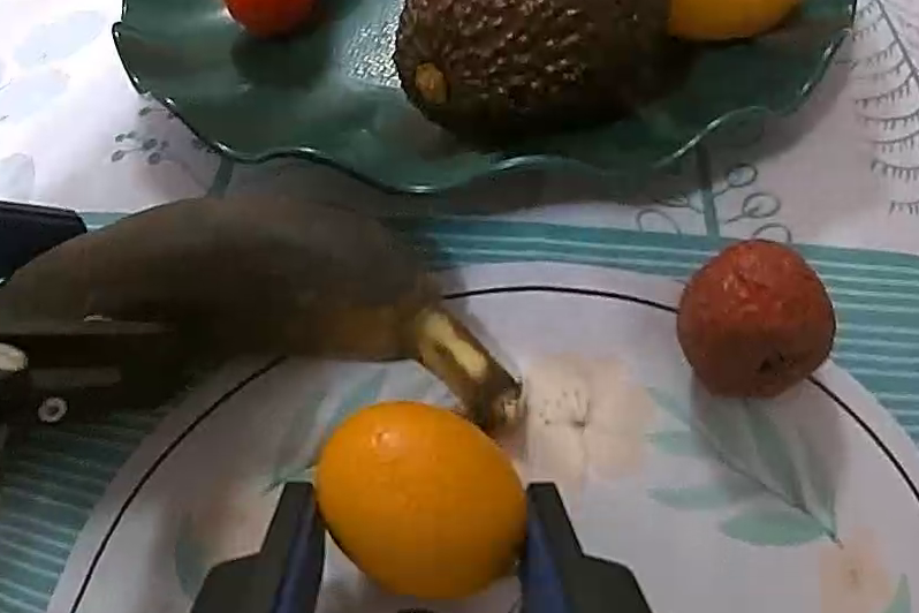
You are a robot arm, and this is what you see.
[request] Suppose the picture is drawn on a screen starting at its bottom row. Which shows up first, the small orange seen at (423, 500) or the red lychee?
[reply] The small orange
[request] Could the gripper sweep through the whole right half of the photo and hit the red lychee?
[reply] Yes
[request] For the red lychee to have a smaller x coordinate than the small orange seen at (423, 500), which way must the x-axis increase across the image: right or left?
[reply] Left
